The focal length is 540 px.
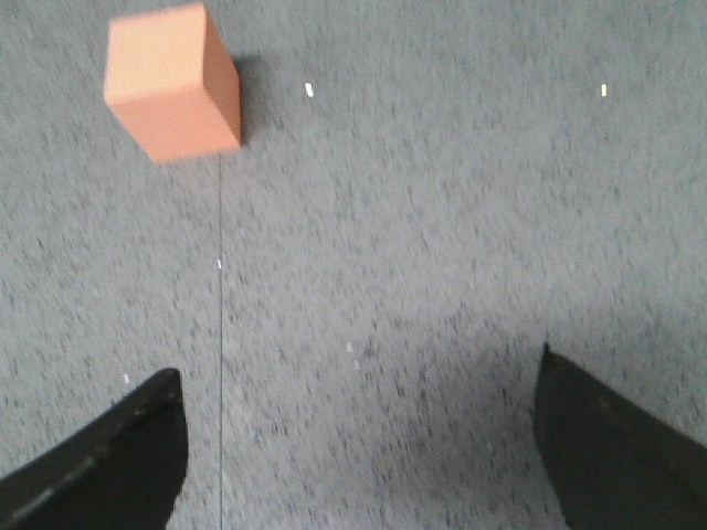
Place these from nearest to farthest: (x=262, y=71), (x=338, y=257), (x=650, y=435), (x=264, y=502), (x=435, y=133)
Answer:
(x=650, y=435), (x=264, y=502), (x=338, y=257), (x=435, y=133), (x=262, y=71)

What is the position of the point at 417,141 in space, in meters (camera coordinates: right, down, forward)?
(0.043, -0.070, 0.347)

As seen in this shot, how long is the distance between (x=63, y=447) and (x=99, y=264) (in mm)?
283

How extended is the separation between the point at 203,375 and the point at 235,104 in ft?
0.585

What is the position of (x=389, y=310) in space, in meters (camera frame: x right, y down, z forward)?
(0.022, 0.033, 0.305)

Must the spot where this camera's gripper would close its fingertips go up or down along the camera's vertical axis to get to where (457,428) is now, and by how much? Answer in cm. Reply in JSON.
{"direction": "down", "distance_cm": 5.7}

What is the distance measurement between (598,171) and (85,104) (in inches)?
13.85

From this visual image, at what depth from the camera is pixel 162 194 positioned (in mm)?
357

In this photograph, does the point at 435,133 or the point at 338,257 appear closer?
the point at 338,257

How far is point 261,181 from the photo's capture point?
13.82 inches

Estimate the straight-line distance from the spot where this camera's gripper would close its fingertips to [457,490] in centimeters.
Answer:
17.8

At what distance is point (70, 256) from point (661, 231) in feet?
1.154

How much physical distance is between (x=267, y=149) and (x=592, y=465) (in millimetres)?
304

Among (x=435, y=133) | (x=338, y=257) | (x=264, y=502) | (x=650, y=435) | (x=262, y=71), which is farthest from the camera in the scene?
(x=262, y=71)

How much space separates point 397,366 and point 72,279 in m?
0.208

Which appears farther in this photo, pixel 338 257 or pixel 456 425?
pixel 338 257

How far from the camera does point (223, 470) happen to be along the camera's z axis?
0.928ft

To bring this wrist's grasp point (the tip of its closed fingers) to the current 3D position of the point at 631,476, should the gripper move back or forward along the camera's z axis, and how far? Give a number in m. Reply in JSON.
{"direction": "back", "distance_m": 0.037}

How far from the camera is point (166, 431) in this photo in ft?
0.333

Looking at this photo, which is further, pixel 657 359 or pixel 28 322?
pixel 28 322

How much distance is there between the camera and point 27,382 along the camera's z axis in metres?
0.316

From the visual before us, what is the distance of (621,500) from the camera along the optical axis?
0.082 m

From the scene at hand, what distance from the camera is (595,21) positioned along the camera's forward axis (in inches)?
14.43

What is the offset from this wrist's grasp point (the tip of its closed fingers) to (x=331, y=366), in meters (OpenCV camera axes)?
(-0.013, 0.030, 0.180)

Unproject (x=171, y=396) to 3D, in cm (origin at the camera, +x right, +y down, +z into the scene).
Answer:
(-3.4, 2.7, 10.4)

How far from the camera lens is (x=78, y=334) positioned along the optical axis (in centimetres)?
32.4

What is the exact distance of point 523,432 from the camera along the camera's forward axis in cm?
27.2
